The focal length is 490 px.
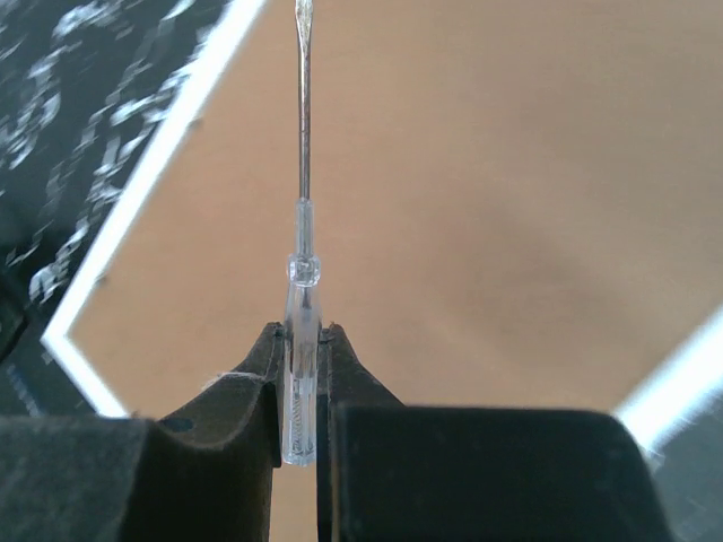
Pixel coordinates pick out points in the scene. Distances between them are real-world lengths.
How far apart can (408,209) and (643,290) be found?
12.2 centimetres

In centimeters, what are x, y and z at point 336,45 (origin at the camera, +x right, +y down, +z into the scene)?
(-1.6, -13.6, 29.5)

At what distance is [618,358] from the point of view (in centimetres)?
24.2

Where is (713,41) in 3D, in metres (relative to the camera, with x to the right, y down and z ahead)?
(0.159, -0.104, 0.231)

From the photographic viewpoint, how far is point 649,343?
0.24m

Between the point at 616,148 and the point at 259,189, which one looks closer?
the point at 616,148

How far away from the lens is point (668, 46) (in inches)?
9.34

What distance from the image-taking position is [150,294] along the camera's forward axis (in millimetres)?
345

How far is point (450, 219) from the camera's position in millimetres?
271

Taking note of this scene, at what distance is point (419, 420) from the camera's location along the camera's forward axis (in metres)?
0.03

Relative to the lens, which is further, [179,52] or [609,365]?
[179,52]

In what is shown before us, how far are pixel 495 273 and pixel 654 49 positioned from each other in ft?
0.42

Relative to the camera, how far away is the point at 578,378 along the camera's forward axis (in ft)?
0.81

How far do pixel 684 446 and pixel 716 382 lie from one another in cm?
3.6

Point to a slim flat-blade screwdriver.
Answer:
(303, 226)

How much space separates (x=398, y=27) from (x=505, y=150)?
0.10 meters

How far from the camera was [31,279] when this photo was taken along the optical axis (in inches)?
16.57

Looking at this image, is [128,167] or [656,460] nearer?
[656,460]
